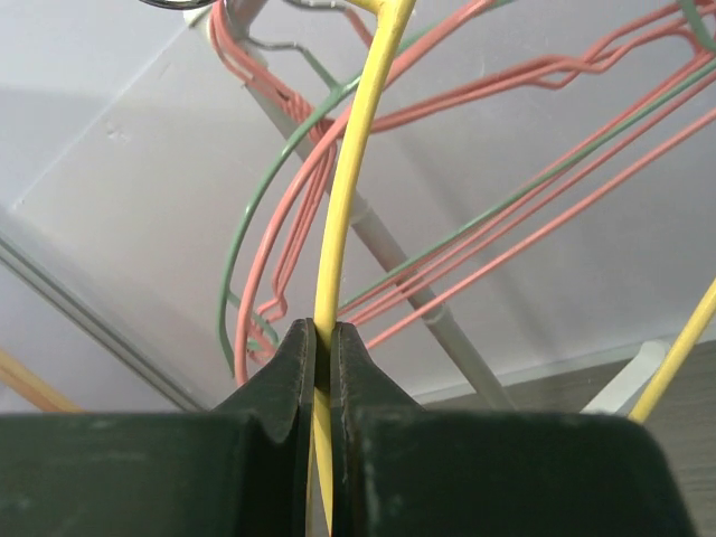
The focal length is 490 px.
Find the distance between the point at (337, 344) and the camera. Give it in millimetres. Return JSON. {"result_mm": 119}
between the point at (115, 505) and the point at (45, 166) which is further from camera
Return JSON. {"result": "point at (45, 166)"}
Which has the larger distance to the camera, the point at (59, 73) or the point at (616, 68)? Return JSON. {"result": "point at (59, 73)"}
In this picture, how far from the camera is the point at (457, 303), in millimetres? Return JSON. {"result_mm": 633}
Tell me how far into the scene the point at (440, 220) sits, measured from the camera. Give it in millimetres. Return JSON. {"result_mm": 565}
